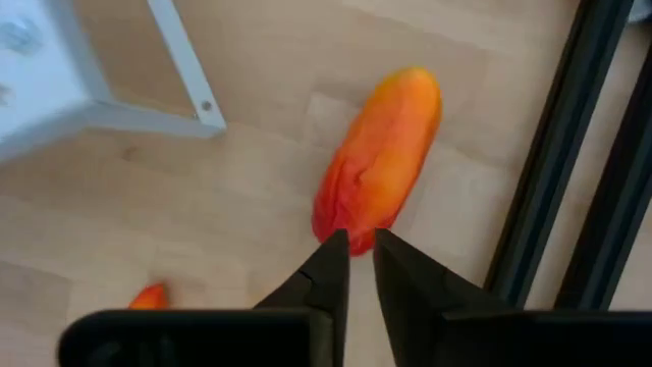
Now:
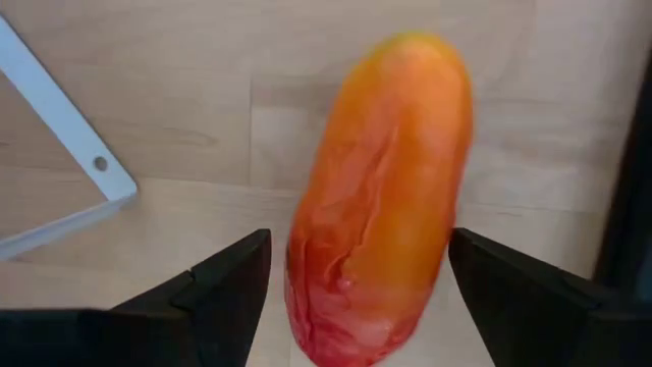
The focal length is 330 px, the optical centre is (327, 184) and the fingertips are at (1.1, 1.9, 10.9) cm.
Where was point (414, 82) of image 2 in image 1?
[413, 93]
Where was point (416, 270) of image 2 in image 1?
[400, 186]
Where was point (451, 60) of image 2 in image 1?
[434, 83]
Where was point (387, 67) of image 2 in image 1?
[401, 83]
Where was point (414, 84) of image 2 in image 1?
[413, 94]
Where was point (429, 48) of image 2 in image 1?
[424, 75]
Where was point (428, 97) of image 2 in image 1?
[419, 103]
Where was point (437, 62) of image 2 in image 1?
[428, 85]
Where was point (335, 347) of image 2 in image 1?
[347, 221]
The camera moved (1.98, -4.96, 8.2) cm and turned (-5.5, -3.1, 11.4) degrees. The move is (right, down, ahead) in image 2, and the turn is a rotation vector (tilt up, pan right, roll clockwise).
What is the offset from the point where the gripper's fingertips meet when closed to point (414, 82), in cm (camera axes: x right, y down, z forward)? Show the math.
Same point in image 1: (413, 93)
Lens distortion: small
Without the rotation = (413, 93) rotated by (5.5, 3.1, -11.4) degrees = (412, 38)
Shift in y = 38 - 82 = -44 px
Pixels from centre = 38 - 184 = -146 px
Depth = (focal length × move down - pixels from centre × move ahead) / shift = (330 × (-4.96) - (-146) × 8.2) / (-44) = (-1636.8 - (-1197.2)) / (-44) = -439.6 / (-44) = 10.0 cm
Right of the camera = (x - centre x) × depth / focal length = (414 - 327) × 10.0 / 330 = 2.6 cm
Down from the camera = (y - centre y) × depth / focal length = (82 - 184) × 10.0 / 330 = -3.1 cm
Offset = (right, down, depth) - fingertips = (2.6, -3.1, 10.0) - (1.1, 1.9, 10.9) = (1.5, -5.0, -0.9) cm
Would the fingertips close on that exact spot? no
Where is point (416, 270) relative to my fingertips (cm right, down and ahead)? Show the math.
Same point in image 1: (400, 186)
Lens distortion: small
Without the rotation = (400, 186) rotated by (5.5, 3.1, -11.4) degrees = (415, 138)
Shift in y = 138 - 270 = -132 px
Pixels from centre = 138 - 184 = -46 px
Depth = (focal length × move down - pixels from centre × move ahead) / shift = (330 × (-4.96) - (-46) × 8.2) / (-132) = (-1636.8 - (-377.2)) / (-132) = -1259.6 / (-132) = 9.5 cm
Right of the camera = (x - centre x) × depth / focal length = (416 - 327) × 9.5 / 330 = 2.6 cm
Down from the camera = (y - centre y) × depth / focal length = (270 - 184) × 9.5 / 330 = 2.5 cm
Offset = (right, down, depth) - fingertips = (2.6, 2.5, 9.5) - (1.1, 1.9, 10.9) = (1.5, 0.6, -1.4) cm
Would the fingertips close on that exact spot? yes
